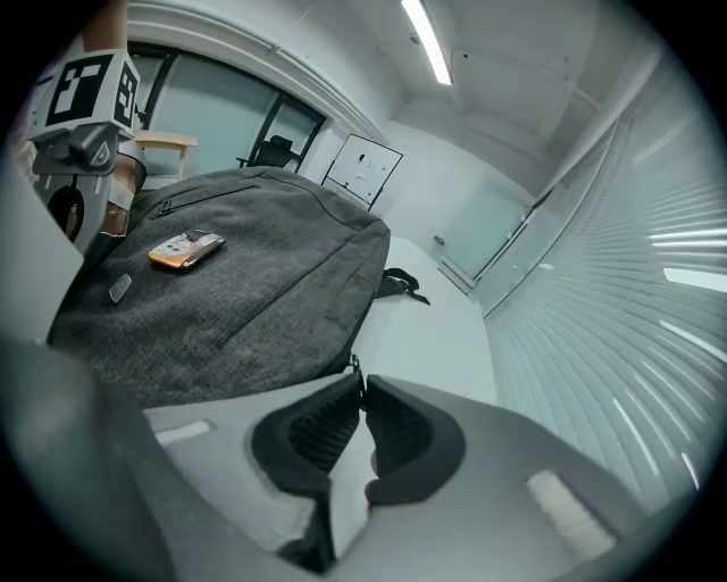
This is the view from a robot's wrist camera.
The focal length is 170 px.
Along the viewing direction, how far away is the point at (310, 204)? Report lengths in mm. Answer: 251 mm
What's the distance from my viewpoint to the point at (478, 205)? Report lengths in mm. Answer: 2241 mm
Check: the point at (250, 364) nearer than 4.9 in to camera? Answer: yes
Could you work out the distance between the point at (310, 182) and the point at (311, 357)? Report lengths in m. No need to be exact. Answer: 0.31 m
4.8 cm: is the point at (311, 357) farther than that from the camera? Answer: yes
